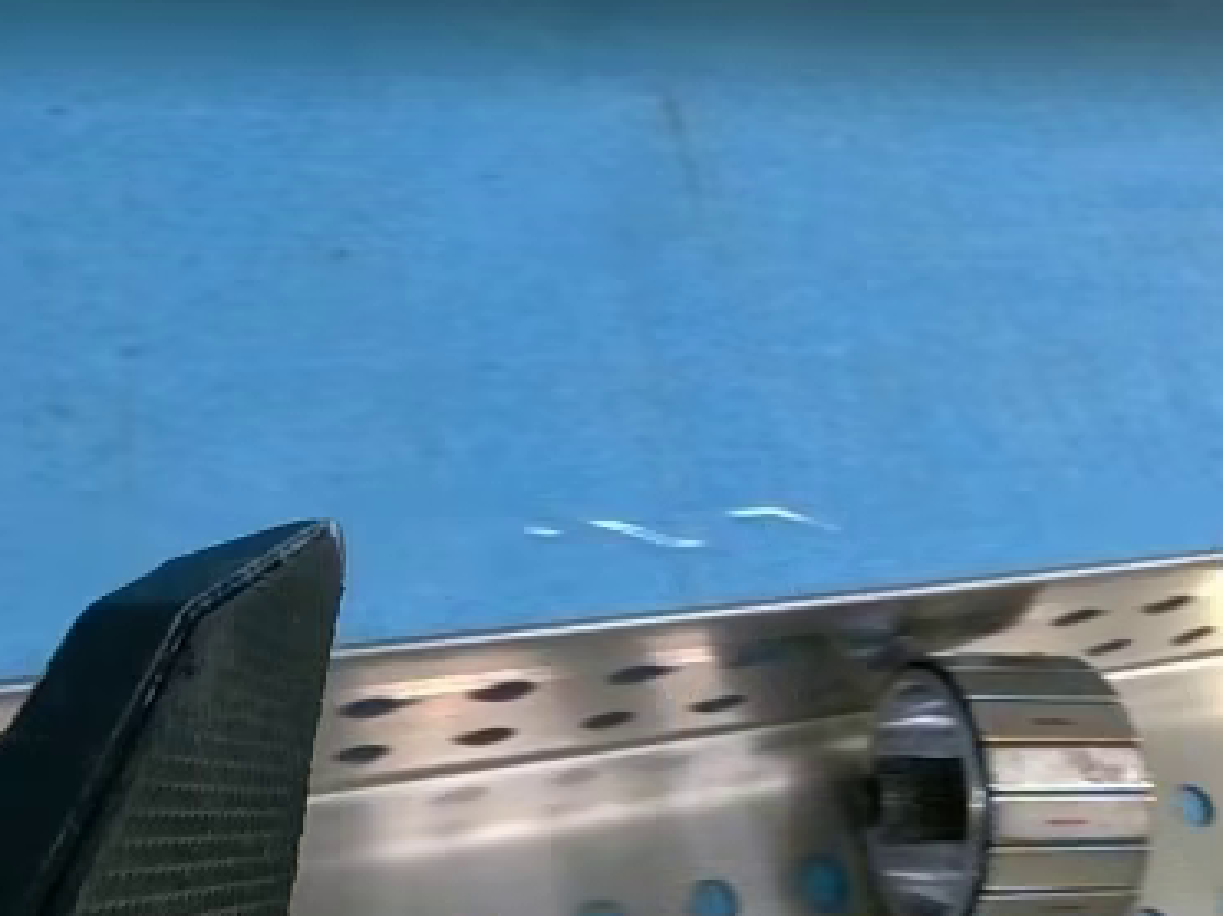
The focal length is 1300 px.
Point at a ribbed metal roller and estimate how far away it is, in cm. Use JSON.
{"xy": [1010, 792], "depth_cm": 14.2}
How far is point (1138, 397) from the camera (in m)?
0.222
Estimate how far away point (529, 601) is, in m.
0.175
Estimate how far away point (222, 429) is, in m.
0.173
